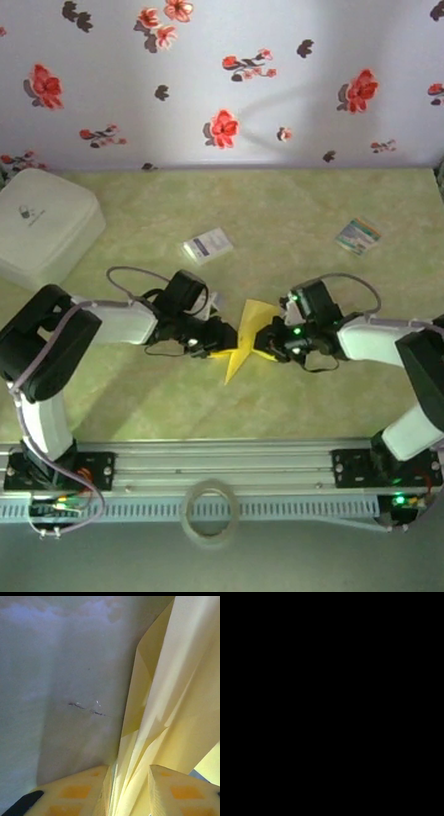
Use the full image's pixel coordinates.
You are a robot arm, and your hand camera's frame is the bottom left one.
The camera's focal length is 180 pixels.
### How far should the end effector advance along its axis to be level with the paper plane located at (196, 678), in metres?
0.025

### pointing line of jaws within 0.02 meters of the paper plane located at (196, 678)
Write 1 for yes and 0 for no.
0

